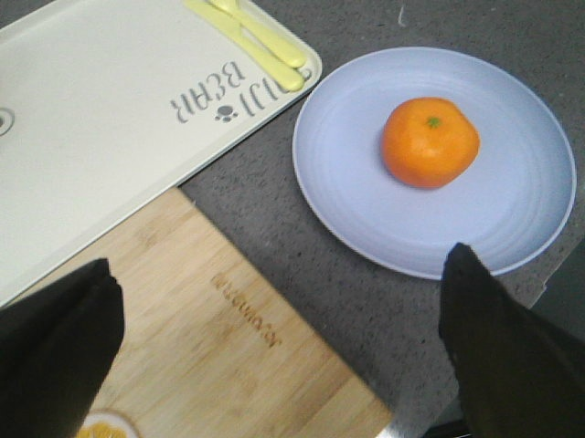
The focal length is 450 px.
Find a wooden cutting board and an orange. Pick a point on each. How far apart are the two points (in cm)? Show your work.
Wooden cutting board: pixel (218, 360), depth ≈ 30.6 cm
Orange: pixel (430, 139), depth ≈ 32.9 cm
Offset in the image plane ≈ 21.6 cm
Depth offset = 32.9 − 30.6 = 2.3 cm
Total distance = √(offset in the image plane² + depth offset²) = √(21.6² + 2.3²) = 21.7 cm
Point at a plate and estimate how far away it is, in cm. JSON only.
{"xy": [506, 207], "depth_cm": 36.2}
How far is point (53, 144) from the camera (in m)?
0.401
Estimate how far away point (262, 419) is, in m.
0.290
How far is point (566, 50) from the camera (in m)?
0.442
